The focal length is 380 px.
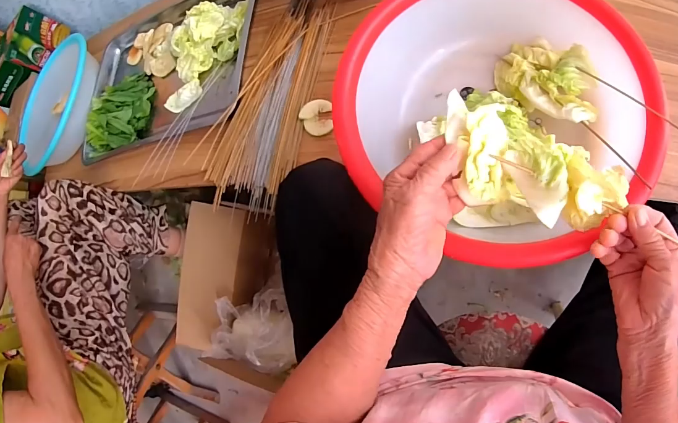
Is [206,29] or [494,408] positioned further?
[206,29]

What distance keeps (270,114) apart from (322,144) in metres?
0.11

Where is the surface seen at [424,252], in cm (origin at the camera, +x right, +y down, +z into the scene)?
(6.9, 3.3, 30.2)

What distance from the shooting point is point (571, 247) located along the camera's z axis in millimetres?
324

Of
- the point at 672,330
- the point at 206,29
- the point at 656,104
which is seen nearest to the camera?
the point at 672,330

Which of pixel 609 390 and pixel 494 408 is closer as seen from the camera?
pixel 494 408

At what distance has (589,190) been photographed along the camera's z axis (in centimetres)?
24.7

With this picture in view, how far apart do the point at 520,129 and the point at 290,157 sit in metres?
0.33

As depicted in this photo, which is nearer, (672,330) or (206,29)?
(672,330)

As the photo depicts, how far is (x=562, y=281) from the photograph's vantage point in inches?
26.26

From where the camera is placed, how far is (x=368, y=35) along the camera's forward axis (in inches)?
16.59

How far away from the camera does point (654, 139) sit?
0.29m

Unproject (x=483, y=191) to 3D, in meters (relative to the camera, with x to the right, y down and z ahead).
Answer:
(0.123, -0.019, 0.310)

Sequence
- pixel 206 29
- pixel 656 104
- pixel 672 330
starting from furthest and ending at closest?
pixel 206 29 > pixel 656 104 > pixel 672 330

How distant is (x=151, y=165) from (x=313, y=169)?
35.5cm

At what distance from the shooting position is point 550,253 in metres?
0.33

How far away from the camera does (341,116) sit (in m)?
0.41

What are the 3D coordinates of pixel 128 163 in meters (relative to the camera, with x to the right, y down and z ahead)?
(-0.480, -0.121, 0.761)

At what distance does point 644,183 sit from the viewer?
0.941 feet

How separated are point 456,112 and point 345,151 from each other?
0.14 meters

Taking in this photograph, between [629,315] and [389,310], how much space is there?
0.21 m

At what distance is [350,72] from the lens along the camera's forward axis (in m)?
0.42

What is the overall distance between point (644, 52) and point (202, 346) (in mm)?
901
